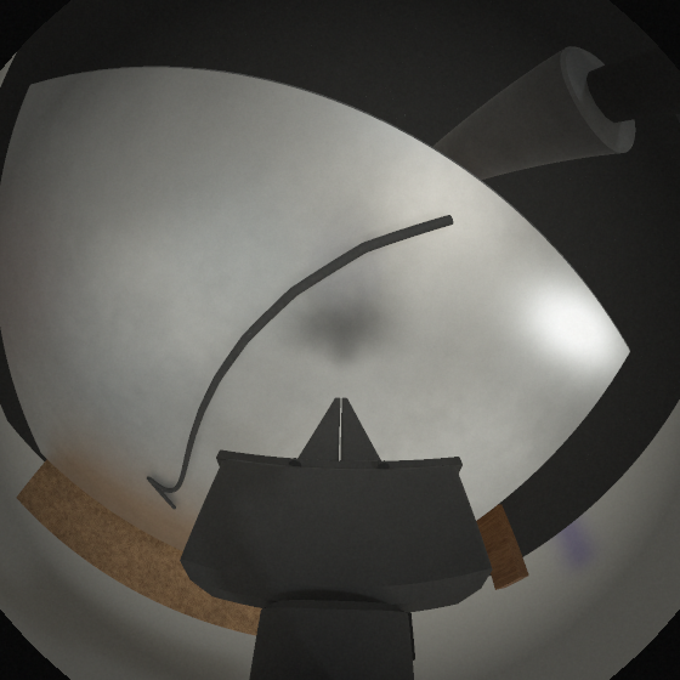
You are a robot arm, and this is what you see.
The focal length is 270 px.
How should the jaws travel relative to themselves to get to the surface at x=272, y=90 (cm)?
left: 4.0, up: 18.5 and forward: 2.2
the surface at x=258, y=248 less than 6 cm from the end effector fingertips
Write 1 for yes and 0 for no.
0
Which way is the surface at x=596, y=306 from the fingertips, left or right, and how far (cm)?
right: 20.9
Does the TCP fall short of the surface at x=596, y=306 after 1 cm along its heading? Write 1 for yes and 0 for no.
1
